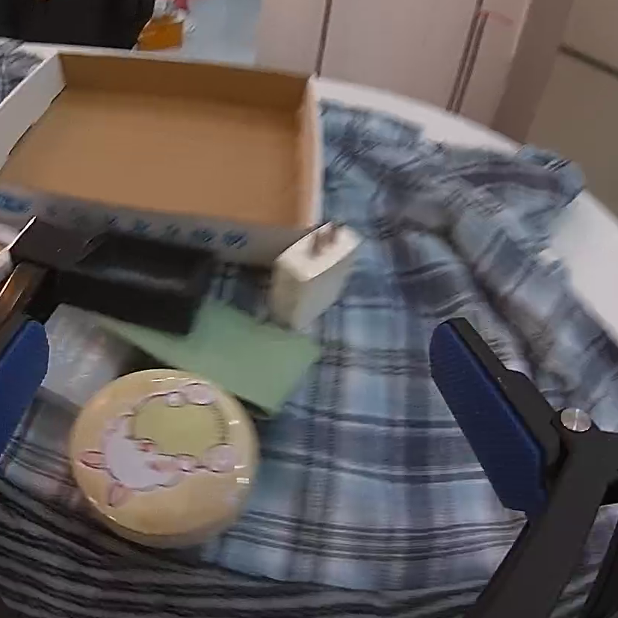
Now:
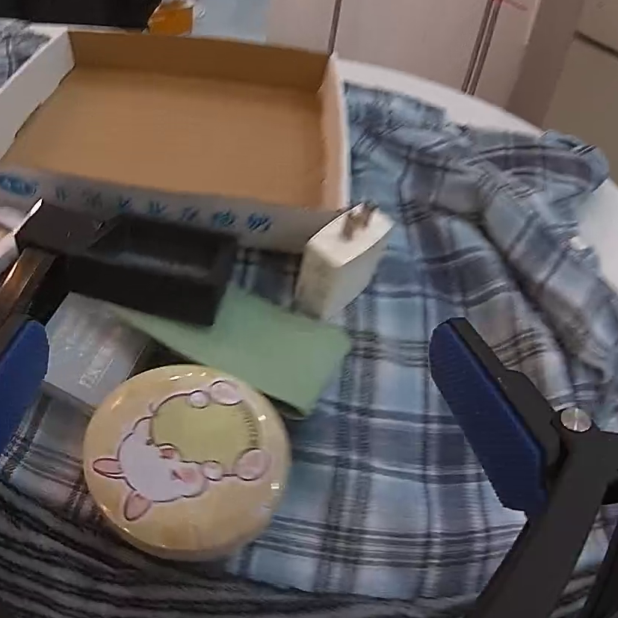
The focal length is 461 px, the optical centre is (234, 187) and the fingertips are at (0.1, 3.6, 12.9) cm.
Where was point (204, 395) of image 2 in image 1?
[180, 396]
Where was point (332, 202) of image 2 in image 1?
[305, 220]
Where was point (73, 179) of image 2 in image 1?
[64, 198]
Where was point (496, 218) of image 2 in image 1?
[464, 234]
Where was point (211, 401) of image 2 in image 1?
[186, 401]
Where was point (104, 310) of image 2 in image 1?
[91, 320]
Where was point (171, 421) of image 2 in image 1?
[150, 418]
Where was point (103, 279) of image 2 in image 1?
[91, 292]
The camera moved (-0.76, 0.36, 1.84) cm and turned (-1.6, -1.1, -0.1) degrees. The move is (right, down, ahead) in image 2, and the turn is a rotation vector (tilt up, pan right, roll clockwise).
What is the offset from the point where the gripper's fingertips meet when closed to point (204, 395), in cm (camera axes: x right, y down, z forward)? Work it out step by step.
In image 1: (180, 396)
Lens distortion: too large to triangulate
Depth by eye: about 14.7 cm
Right of the camera: about -1.1 cm
Down from the camera: about 7.2 cm
Offset = (right, down, depth) - fingertips = (-1.1, 7.2, 14.7) - (0.1, 3.6, 12.9) = (-1.2, 3.6, 1.8) cm
Between the fingers? no
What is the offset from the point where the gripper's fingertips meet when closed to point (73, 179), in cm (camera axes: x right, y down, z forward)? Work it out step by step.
In image 1: (64, 198)
Lens distortion: small
Corrected for the turn = (64, 198) rotated by (1.6, 1.1, 0.1) degrees = (74, 185)
Parallax in y = 185 - 179 = 6 px, too small to triangulate
Depth by eye: about 24.2 cm
Right of the camera: about -8.8 cm
Down from the camera: about -0.4 cm
Offset = (right, down, depth) - fingertips = (-8.8, -0.4, 24.2) - (0.1, 3.6, 12.9) = (-8.9, -4.0, 11.3) cm
Between the fingers? no
